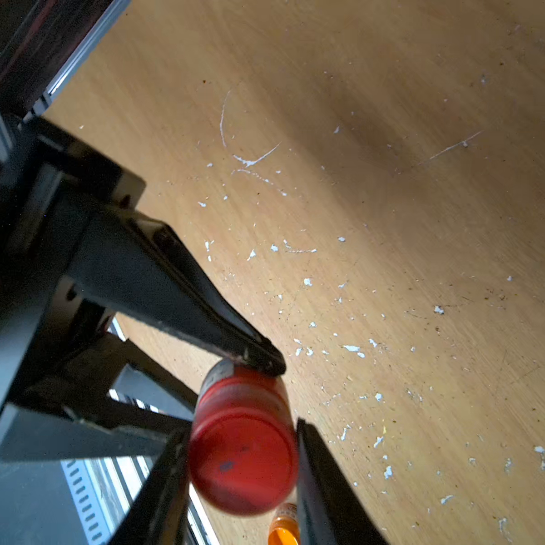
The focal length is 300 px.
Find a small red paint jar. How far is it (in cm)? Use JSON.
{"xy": [244, 458], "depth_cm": 8.2}
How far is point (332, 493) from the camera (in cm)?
6.4
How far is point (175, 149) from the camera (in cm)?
38.8
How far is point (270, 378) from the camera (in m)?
0.100
